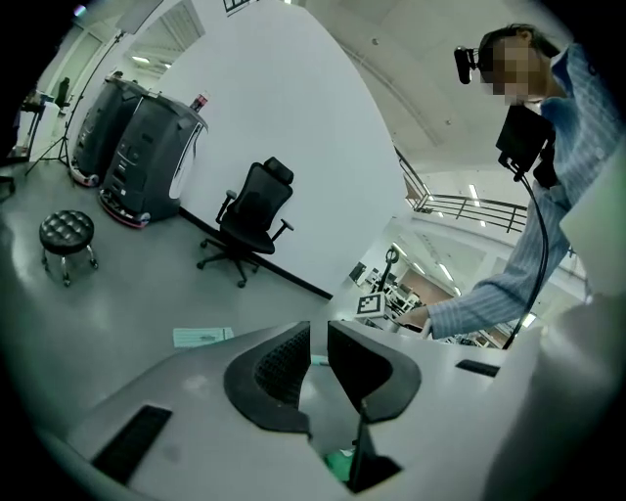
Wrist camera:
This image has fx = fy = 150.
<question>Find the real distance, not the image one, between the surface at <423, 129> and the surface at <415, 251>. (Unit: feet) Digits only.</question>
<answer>15.5</answer>
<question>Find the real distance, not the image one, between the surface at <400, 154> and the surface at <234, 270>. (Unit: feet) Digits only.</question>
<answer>15.2</answer>
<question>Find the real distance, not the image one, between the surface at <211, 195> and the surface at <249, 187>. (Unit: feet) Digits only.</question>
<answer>1.8</answer>
